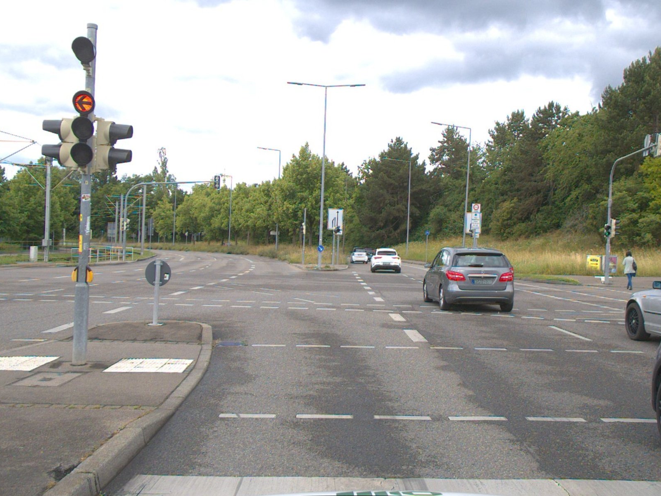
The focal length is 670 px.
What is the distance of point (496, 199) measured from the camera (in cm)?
7843

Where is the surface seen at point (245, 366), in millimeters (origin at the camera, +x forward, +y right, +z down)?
(8452, -1070, 1424)

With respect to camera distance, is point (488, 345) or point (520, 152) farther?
point (520, 152)

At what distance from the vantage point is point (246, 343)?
10431 mm

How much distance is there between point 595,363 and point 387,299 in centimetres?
1072

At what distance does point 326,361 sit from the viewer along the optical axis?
29.0 feet

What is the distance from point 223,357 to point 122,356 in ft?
4.18

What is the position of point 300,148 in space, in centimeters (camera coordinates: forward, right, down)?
(6289, -279, -890)

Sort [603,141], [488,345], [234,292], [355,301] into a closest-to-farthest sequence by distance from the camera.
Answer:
[488,345], [355,301], [234,292], [603,141]

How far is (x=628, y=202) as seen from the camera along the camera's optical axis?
48.2 m

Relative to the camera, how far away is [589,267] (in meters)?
37.8

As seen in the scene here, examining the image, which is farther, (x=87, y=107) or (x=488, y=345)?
(x=488, y=345)

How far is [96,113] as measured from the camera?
820 centimetres

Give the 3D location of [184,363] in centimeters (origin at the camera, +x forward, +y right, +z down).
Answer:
(835, -180, 136)

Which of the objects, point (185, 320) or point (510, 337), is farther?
point (185, 320)

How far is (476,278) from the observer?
50.9 ft

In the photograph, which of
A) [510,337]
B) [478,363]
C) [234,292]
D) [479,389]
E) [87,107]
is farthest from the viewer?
[234,292]

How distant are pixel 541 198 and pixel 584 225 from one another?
1766 centimetres

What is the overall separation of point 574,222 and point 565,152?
6.94 meters

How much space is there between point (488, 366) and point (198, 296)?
12.3m

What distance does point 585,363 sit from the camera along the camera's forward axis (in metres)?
8.89

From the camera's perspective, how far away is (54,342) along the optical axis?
32.9ft

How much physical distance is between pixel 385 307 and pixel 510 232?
188 feet
